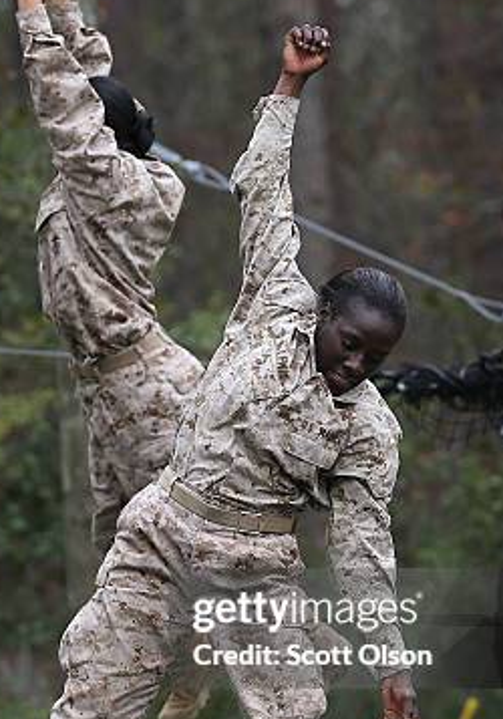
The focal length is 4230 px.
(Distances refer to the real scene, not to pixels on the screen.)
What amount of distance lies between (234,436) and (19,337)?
10.4 metres

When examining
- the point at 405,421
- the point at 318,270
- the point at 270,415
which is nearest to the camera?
the point at 270,415

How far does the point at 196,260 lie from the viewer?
29.0m

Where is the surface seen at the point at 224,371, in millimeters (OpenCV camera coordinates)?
(-61, 27, 9516)

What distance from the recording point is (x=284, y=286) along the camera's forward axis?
9.44 metres

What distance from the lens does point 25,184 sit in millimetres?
20294

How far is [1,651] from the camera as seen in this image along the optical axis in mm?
21493

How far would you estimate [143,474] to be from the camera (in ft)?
35.4

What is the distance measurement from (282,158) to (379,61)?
105ft

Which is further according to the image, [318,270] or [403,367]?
[318,270]

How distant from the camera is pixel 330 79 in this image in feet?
114

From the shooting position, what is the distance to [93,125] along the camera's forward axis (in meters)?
9.97

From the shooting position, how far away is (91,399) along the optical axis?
10.9m

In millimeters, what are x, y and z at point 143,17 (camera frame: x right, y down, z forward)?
(-915, -2906, 35983)

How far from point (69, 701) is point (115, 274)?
4.72 ft

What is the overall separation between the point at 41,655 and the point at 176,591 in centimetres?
1195

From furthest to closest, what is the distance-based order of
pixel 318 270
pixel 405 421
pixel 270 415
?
pixel 318 270, pixel 405 421, pixel 270 415

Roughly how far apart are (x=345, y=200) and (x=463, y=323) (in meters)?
10.9

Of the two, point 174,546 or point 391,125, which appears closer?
point 174,546

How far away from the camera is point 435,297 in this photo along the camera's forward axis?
76.0ft

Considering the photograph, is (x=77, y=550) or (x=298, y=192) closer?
(x=77, y=550)

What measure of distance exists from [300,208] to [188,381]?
1519cm

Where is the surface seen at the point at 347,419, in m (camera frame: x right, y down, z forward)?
(0.21, 0.14, 9.48)
